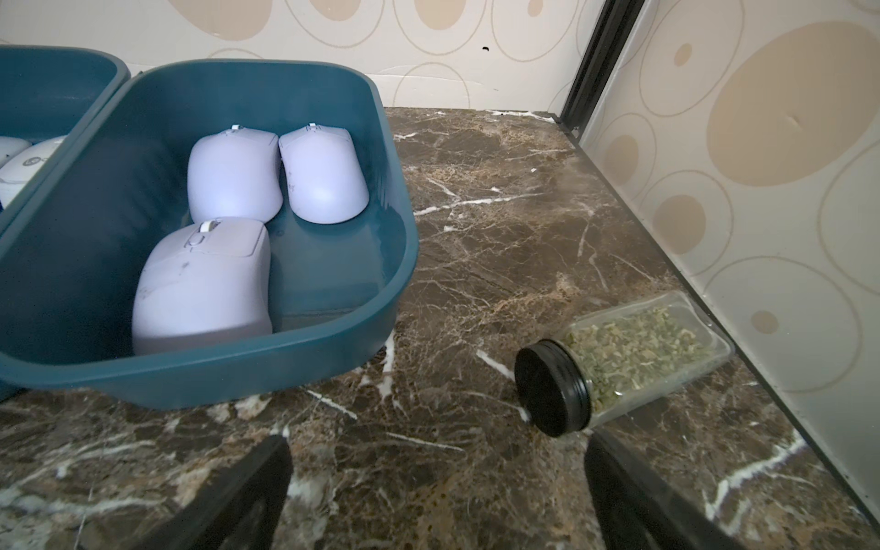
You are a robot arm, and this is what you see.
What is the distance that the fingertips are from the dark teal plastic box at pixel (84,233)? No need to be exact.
~7 in
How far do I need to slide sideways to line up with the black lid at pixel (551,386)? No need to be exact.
2 in right
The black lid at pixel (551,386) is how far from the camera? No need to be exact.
~6 in
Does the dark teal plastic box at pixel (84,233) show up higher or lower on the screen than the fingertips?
higher
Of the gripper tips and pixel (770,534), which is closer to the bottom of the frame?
pixel (770,534)
